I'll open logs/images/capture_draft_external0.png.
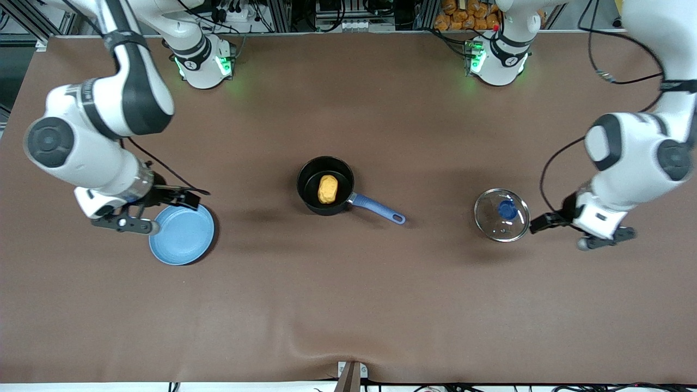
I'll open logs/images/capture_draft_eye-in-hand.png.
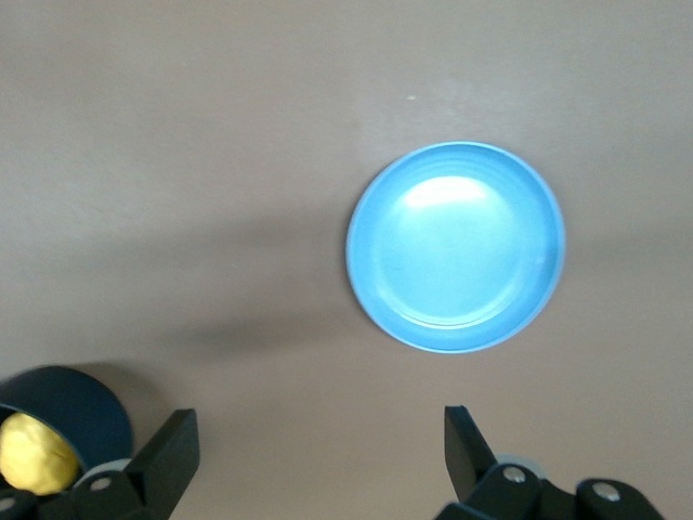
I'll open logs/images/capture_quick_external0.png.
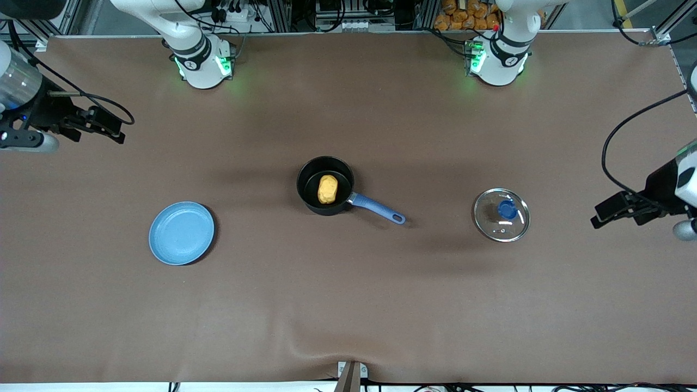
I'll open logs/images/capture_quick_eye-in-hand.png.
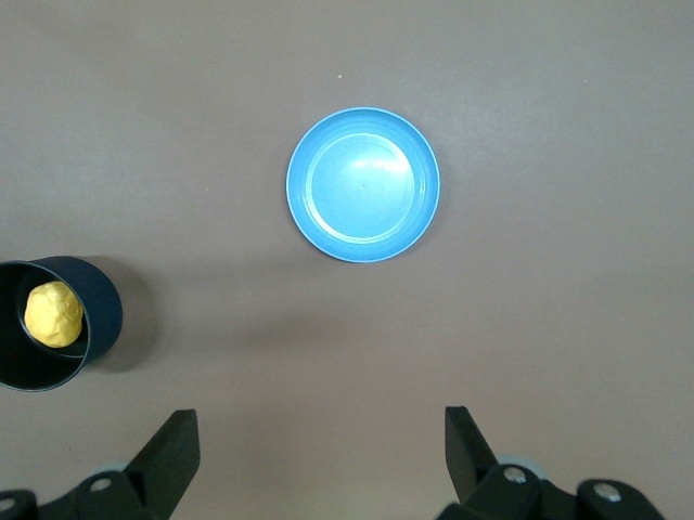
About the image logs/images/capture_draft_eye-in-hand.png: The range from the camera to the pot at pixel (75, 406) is 391 mm.
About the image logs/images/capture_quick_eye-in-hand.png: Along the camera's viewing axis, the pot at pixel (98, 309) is 537 mm out.
